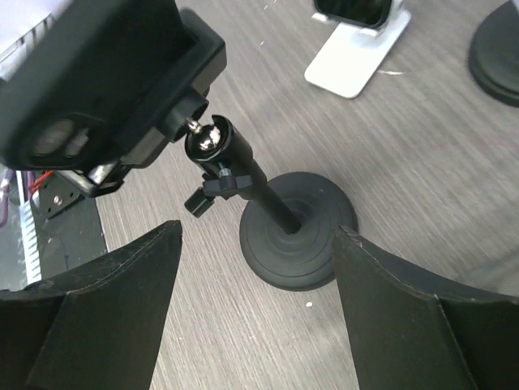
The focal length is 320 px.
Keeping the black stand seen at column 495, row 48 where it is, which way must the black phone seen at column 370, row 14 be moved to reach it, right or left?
right
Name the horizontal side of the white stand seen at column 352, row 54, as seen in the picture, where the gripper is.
left
